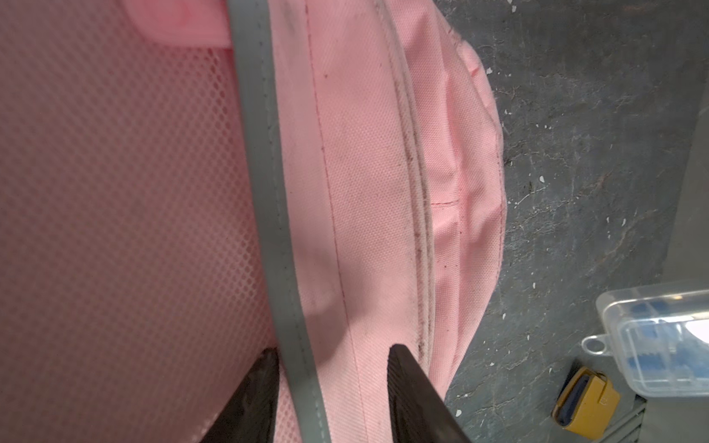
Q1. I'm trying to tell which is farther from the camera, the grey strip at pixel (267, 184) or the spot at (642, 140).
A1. Probably the spot at (642, 140).

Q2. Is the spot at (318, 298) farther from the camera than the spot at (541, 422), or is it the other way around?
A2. It's the spot at (541, 422).

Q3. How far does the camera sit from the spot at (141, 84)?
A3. That's 5.9 centimeters.

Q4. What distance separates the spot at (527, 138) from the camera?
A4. 26.9 centimeters from the camera.

